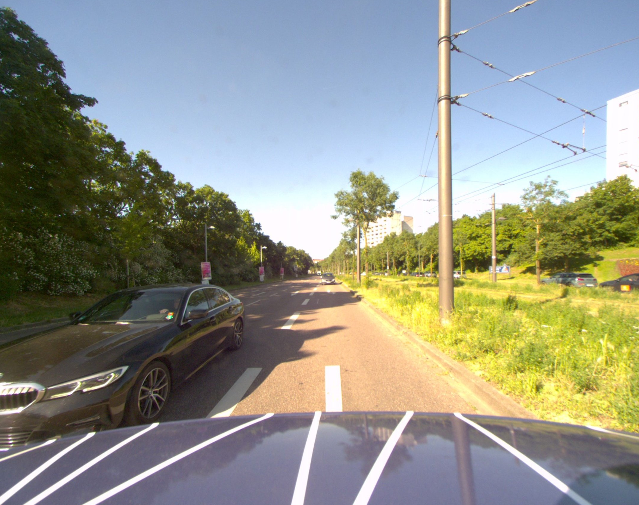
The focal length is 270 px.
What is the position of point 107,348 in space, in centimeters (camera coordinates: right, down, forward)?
(-240, 108, 296)

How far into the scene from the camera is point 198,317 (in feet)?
14.6

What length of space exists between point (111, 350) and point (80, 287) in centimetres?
1609

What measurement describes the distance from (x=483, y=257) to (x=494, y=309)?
43.5 metres

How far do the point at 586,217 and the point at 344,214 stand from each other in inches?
1188

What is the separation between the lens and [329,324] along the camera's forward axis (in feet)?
28.5

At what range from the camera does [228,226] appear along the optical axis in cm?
2975

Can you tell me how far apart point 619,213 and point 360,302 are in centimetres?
4817

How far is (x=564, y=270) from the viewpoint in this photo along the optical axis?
35161mm

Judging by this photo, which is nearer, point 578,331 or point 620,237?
point 578,331

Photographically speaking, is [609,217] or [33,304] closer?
[33,304]

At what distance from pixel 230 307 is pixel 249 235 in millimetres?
51203

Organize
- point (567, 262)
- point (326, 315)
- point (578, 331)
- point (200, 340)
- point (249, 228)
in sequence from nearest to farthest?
point (200, 340) < point (578, 331) < point (326, 315) < point (567, 262) < point (249, 228)

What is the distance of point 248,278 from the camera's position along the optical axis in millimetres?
44977

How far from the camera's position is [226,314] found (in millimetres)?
5303

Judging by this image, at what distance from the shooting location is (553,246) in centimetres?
3253

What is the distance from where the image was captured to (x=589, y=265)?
114 ft

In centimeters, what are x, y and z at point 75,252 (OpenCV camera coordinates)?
(-1485, 1, 1652)

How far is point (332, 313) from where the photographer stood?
1099 centimetres

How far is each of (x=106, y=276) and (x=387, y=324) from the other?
20582 mm

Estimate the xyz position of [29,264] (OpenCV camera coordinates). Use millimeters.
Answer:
(-14406, 613, 13432)

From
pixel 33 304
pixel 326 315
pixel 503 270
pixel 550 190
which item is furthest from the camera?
pixel 503 270

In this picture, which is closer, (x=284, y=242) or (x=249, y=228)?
(x=249, y=228)
